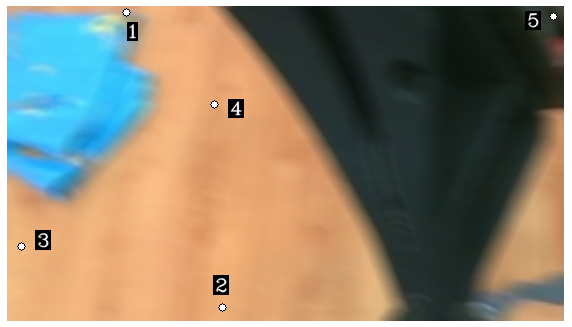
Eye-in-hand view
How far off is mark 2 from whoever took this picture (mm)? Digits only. 563
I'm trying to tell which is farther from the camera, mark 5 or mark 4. mark 4
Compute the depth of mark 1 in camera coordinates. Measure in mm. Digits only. 765
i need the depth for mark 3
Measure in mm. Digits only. 672
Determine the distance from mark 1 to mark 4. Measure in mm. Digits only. 172
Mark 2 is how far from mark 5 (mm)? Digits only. 435
